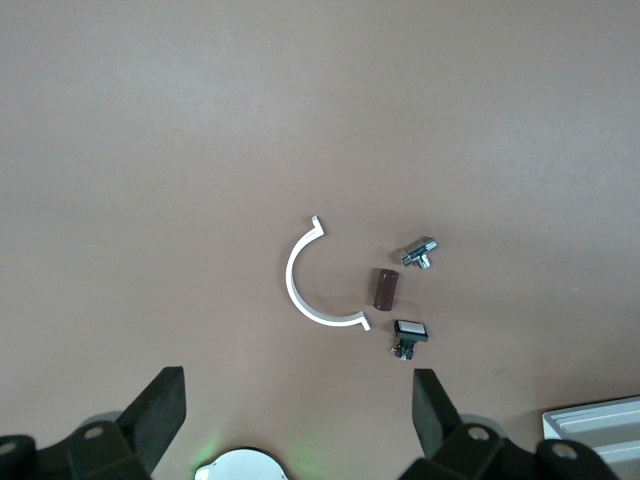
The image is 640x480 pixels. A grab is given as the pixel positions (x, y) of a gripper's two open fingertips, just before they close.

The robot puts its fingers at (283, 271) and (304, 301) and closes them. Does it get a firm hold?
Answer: No

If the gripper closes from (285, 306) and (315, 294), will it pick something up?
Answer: Yes

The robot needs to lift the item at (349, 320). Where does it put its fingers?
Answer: [[287, 300], [306, 292]]

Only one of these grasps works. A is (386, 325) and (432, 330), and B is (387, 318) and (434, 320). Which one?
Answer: A

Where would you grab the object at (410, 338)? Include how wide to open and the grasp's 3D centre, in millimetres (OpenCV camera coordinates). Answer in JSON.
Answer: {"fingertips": [[385, 348], [432, 329]], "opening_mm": 82, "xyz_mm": [140, 155, 633]}

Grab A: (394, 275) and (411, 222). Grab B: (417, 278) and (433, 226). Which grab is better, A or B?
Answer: B

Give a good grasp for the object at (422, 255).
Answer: [[410, 240], [430, 269]]

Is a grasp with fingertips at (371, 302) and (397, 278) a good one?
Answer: No

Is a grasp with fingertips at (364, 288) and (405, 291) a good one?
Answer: Yes

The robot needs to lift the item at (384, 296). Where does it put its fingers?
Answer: [[369, 286], [399, 291]]

